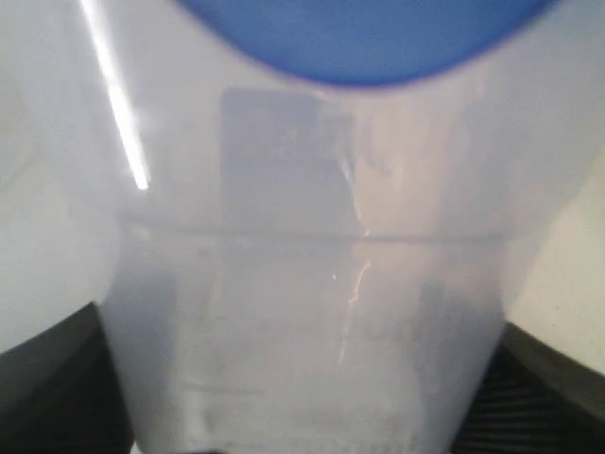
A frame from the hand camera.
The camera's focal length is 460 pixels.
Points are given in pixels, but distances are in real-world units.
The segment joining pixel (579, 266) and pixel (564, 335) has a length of 3.1 inches.
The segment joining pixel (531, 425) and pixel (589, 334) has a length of 8.6 inches.
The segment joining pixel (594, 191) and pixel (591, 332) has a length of 4.4 inches.
